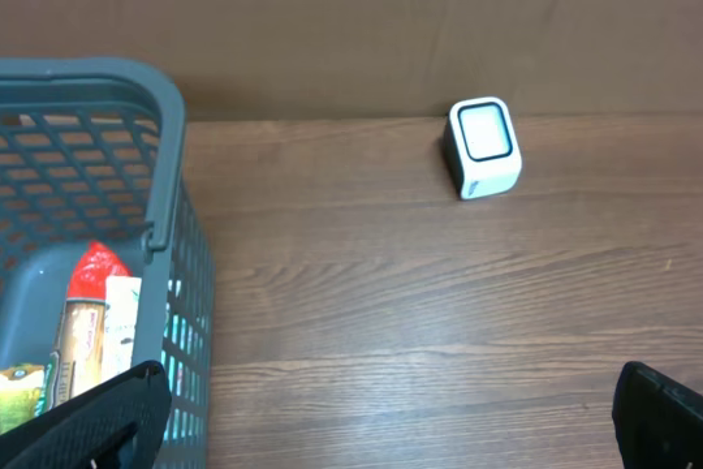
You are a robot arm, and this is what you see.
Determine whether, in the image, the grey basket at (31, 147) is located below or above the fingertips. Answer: The grey basket at (31, 147) appears above the fingertips in the image.
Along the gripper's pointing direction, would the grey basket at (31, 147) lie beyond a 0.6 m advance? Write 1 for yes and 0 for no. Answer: 0
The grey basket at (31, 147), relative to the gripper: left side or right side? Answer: From what I can see, left.
